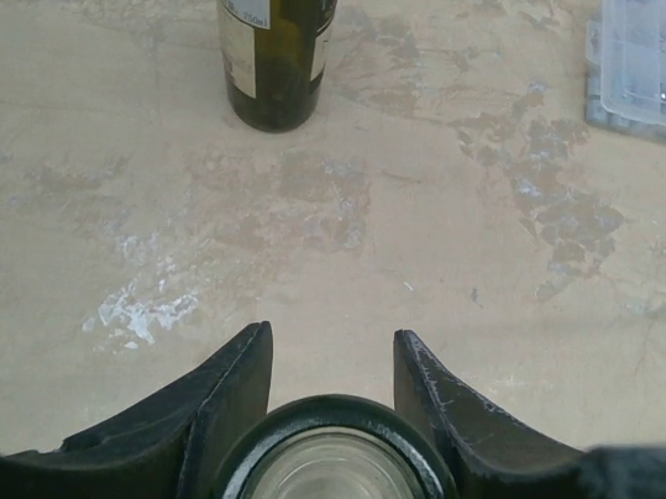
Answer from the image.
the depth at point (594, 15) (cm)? Around 50.3 cm.
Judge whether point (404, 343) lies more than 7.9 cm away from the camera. yes
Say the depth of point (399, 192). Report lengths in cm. 43.4 cm.
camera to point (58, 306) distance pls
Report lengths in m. Somewhere near 0.381 m.
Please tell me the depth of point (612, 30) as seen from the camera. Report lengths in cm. Depth: 45.7 cm.
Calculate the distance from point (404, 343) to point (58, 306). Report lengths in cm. About 32.9 cm, straight-line.
